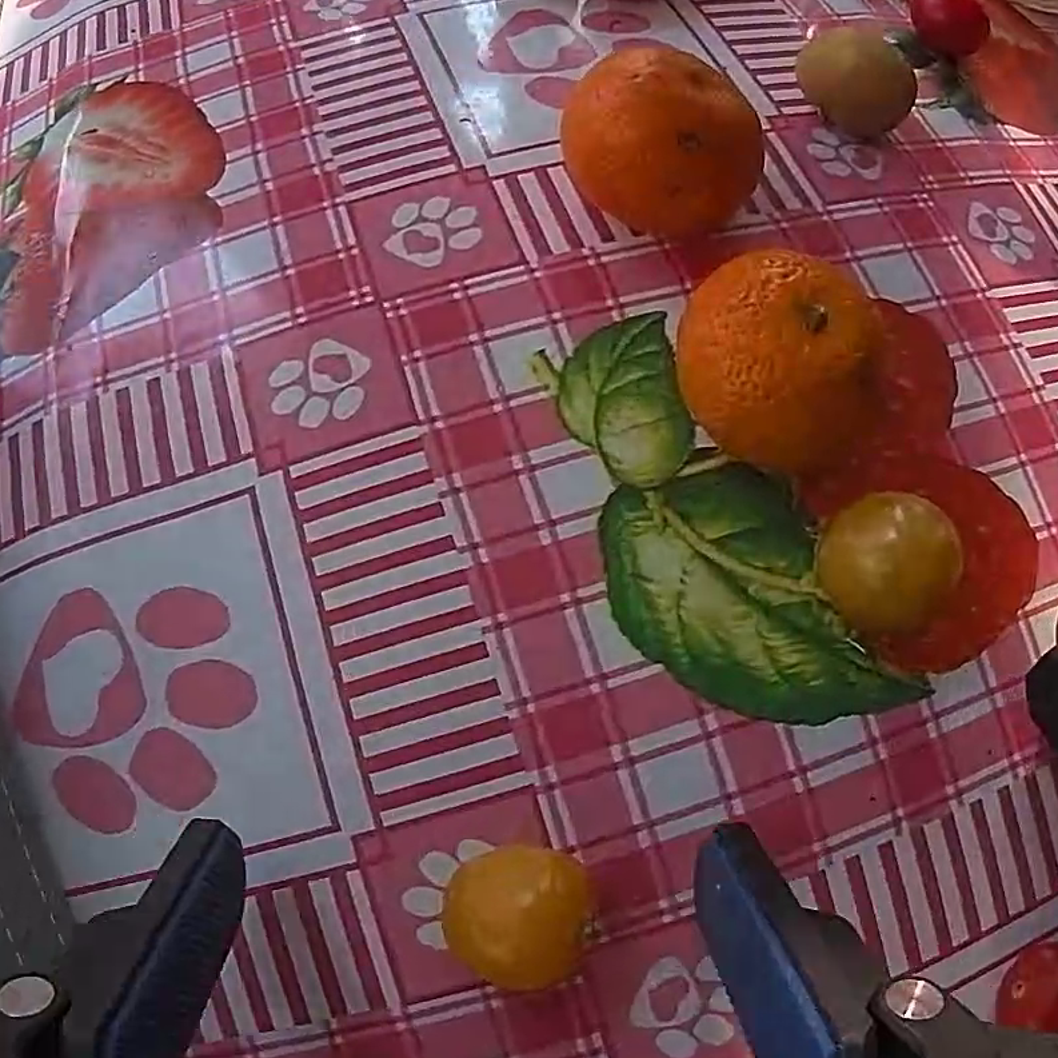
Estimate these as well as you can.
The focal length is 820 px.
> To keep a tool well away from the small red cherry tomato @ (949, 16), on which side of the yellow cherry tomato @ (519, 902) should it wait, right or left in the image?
Left.
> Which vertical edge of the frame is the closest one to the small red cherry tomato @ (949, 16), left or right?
Right.
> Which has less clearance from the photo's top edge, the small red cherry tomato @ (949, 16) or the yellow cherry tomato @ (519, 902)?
The small red cherry tomato.
